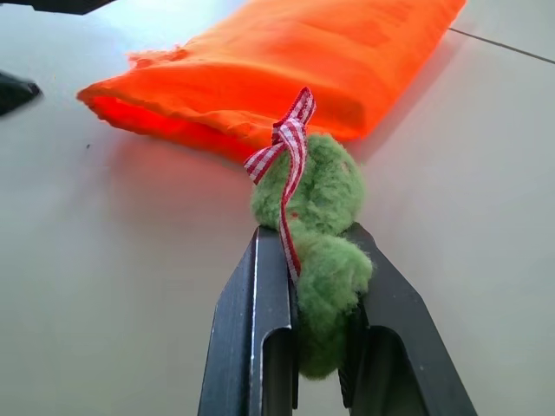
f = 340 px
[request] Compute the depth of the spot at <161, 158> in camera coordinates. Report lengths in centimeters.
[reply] Around 18.3 cm.
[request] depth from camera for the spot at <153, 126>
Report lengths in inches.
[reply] Close to 7.1 in.
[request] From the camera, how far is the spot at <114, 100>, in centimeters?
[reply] Depth: 17.5 cm.
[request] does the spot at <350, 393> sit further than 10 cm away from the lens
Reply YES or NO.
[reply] NO.
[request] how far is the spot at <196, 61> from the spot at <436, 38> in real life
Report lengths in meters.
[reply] Estimated: 0.138 m.
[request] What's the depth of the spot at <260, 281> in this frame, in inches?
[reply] The spot at <260, 281> sits about 2.5 in away.
